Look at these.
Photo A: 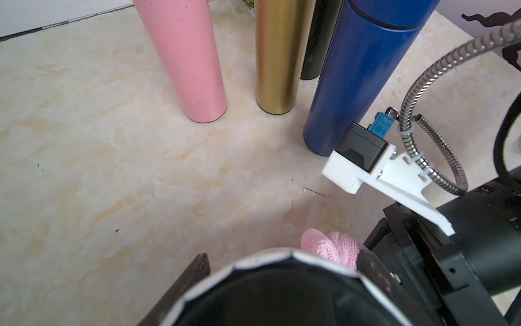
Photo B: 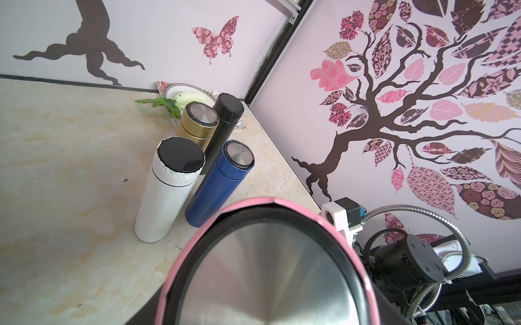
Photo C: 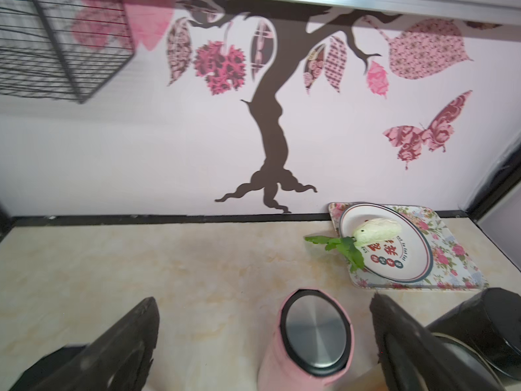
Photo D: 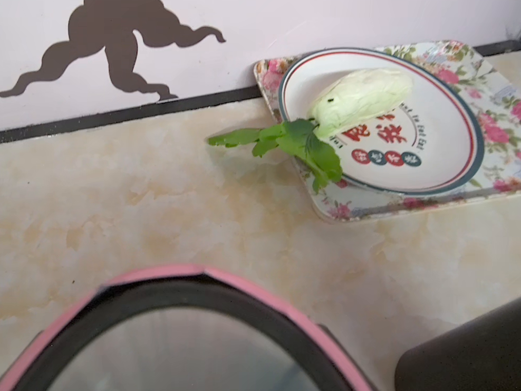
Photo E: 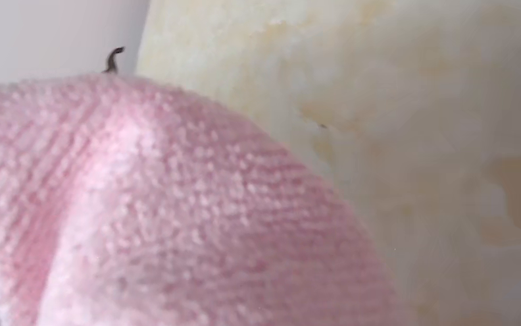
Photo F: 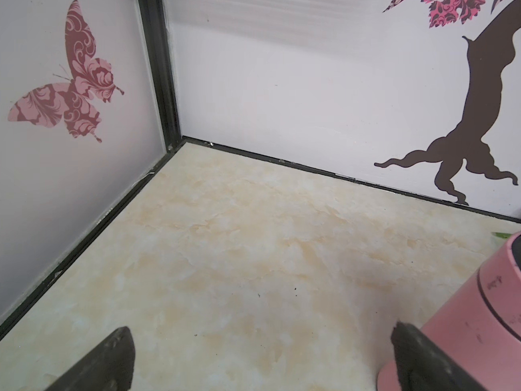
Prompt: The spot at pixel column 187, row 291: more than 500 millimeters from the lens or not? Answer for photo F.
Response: nope

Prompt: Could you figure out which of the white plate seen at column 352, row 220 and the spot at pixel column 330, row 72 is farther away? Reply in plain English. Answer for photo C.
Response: The white plate seen at column 352, row 220, it's more distant.

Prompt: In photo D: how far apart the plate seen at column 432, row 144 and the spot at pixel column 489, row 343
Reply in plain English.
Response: ~239 millimeters

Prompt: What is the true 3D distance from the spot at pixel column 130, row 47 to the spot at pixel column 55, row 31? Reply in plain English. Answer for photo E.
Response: It comes to 114 millimeters.

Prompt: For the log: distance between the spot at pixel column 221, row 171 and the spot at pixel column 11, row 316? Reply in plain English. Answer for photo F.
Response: Close to 364 millimeters.

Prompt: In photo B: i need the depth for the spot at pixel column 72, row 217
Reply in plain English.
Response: That's 315 millimeters.

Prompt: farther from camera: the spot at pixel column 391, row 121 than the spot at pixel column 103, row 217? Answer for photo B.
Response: yep

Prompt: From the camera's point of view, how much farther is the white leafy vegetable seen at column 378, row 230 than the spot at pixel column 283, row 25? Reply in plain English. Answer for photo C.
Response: The white leafy vegetable seen at column 378, row 230 sits 153 millimeters further back.

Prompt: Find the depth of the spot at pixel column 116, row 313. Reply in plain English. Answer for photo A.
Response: It's roughly 241 millimeters from the lens.

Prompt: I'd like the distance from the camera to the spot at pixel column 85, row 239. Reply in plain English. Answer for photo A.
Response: Approximately 267 millimeters.

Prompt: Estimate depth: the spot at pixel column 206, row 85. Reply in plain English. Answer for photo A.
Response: Looks like 267 millimeters.

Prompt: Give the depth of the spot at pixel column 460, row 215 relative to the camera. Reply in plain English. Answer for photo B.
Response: The camera is 533 millimeters from the spot at pixel column 460, row 215.

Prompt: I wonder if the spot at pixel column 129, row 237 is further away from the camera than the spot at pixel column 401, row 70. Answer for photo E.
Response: nope

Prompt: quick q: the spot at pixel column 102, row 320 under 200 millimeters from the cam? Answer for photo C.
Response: nope

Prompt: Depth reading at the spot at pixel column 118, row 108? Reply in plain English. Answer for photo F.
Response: 476 millimeters from the camera.

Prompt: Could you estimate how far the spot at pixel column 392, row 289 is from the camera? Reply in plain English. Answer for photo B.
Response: Around 267 millimeters.

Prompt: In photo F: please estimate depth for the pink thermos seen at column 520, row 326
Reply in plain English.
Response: 145 millimeters.

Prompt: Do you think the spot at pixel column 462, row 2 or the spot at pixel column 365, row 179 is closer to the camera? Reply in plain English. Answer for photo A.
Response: Pretty sure it's the spot at pixel column 365, row 179.

